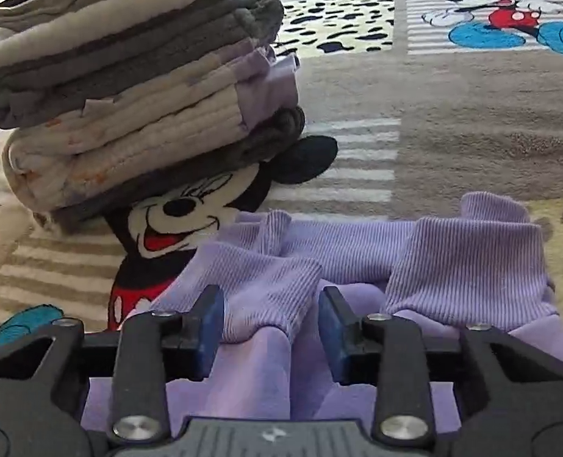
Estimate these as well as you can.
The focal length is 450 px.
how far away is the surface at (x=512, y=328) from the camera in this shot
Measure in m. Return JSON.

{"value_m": 0.169}

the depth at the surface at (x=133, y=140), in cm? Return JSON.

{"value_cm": 32.0}

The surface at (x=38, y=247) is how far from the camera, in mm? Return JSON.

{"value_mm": 341}

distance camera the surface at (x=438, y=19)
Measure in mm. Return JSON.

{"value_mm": 524}

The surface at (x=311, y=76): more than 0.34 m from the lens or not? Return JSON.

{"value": true}

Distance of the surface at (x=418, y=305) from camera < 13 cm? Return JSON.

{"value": false}

